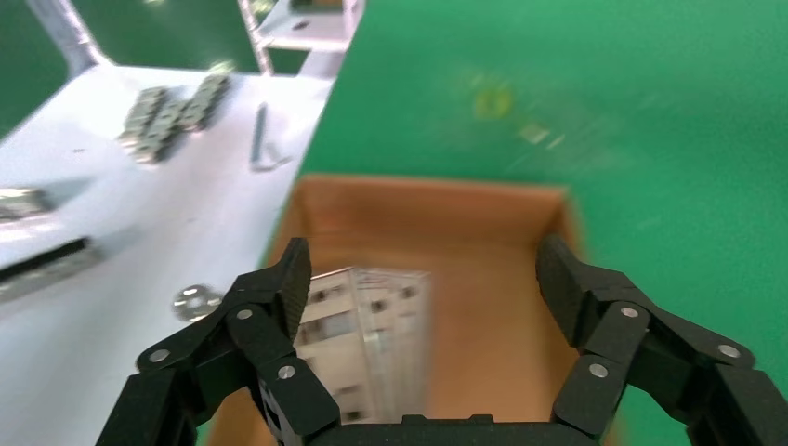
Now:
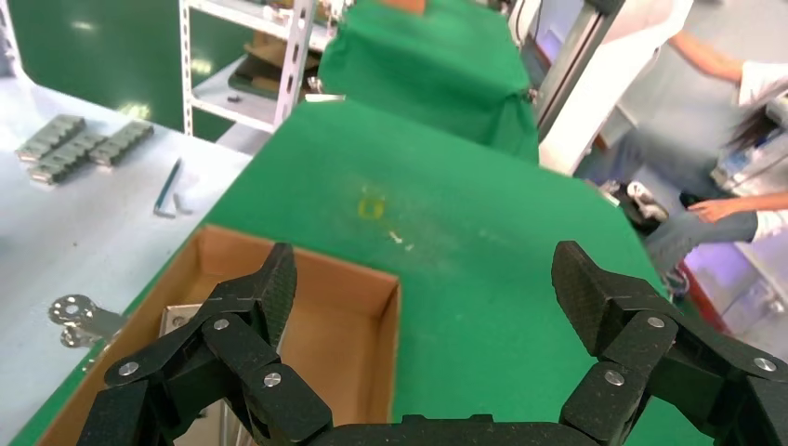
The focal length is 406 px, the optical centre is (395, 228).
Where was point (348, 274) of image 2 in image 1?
[491, 201]
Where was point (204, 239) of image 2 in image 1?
[306, 193]
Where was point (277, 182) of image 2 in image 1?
[370, 101]
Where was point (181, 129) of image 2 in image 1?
[258, 72]
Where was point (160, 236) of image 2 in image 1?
[264, 193]
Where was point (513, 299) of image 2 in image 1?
[718, 184]
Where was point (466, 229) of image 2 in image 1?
[623, 101]
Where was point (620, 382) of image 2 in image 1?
on the gripper
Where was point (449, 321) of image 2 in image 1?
[632, 231]
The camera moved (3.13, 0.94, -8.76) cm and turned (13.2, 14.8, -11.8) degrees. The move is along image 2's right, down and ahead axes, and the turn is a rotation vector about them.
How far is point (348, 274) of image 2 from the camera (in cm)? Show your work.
Same point in image 1: (491, 201)
Lens distortion: small
Corrected for the turn = (491, 201) rotated by (-13.2, -14.8, 11.8) degrees = (379, 304)
Parallax in x = 379 - 348 = 31 px
Pixels from centre = 379 - 395 = -16 px
Depth = (focal length × move right - pixels from centre × move ahead) / parallax = (406 × 3.13 - (-16) × (-8.76)) / 31 = (1270.78 - 140.16) / 31 = 1130.62 / 31 = 36.5 cm
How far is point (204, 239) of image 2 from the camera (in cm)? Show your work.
Same point in image 1: (306, 193)
Lens distortion: small
Corrected for the turn = (306, 193) rotated by (-13.2, -14.8, 11.8) degrees = (187, 257)
Parallax in y = 257 - 239 = 18 px
Pixels from centre = 257 - 228 = 29 px
Depth = (focal length × move down - pixels from centre × move ahead) / parallax = (406 × 0.94 - 29 × (-8.76)) / 18 = (381.64 - (-254.04)) / 18 = 635.68 / 18 = 35.3 cm
